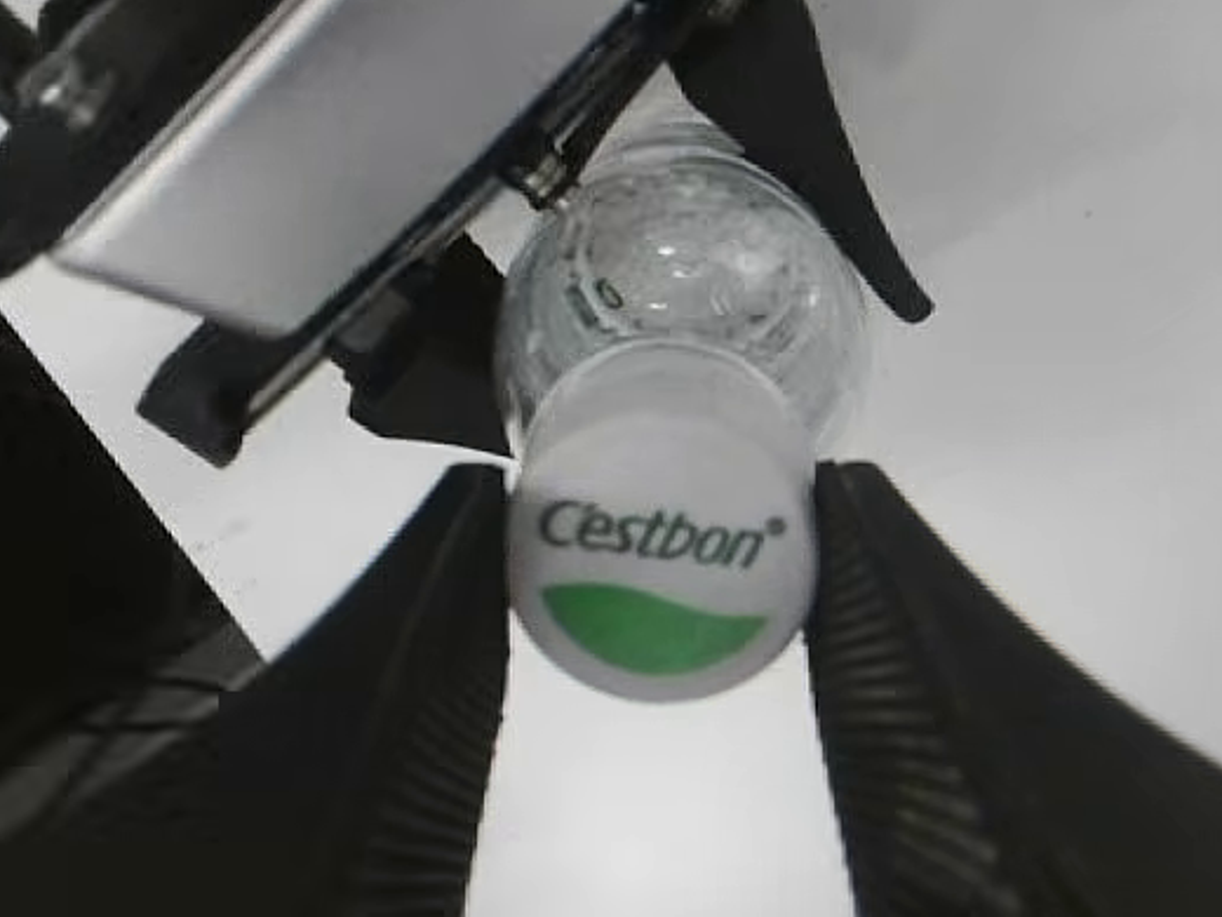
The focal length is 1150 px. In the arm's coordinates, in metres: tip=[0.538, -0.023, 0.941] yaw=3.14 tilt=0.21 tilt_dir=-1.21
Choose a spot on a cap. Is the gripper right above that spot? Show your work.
Cap: at (659, 577)
Where the gripper would land: (664, 551)
Offset right in the picture ≈ 0.000 m
Offset up in the picture ≈ 0.002 m
Picture right, in the arm's axes = (cos(yaw), sin(yaw)) = (cos(3.14), sin(3.14)) = (-1.000, 0.002)
Picture up, in the arm's axes = (-sin(yaw), cos(yaw)) = (-0.002, -1.000)
Move = offset right * picture right + offset up * picture up = 0.000 * (-1.000, 0.002) + 0.002 * (-0.002, -1.000) = (0.000, -0.002) m
Goal = tip + move = (0.538, -0.023) + (0.000, -0.002) = (0.538, -0.025) m
Distance to move = sqrt(0.000^2 + (-0.002)^2) = 0.002 m
Lined up (within 0.02 m)? 0.002 < 0.02, so yes
